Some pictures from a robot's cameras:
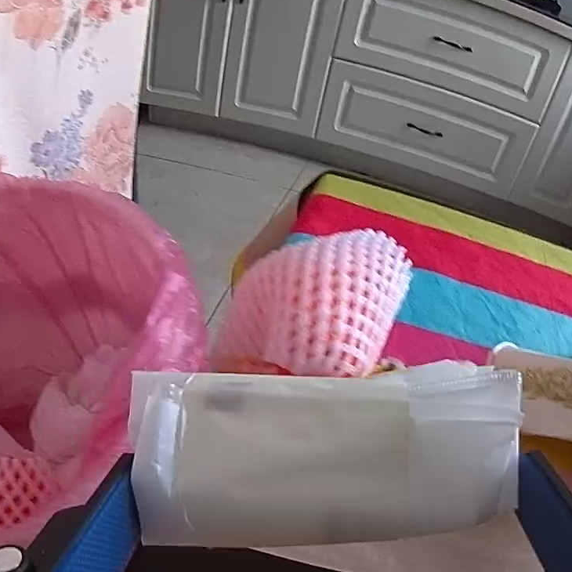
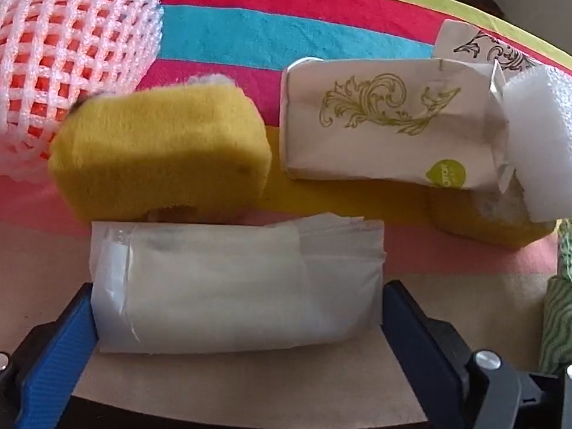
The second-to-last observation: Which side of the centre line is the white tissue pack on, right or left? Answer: Right
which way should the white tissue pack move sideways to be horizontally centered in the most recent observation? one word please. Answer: Right
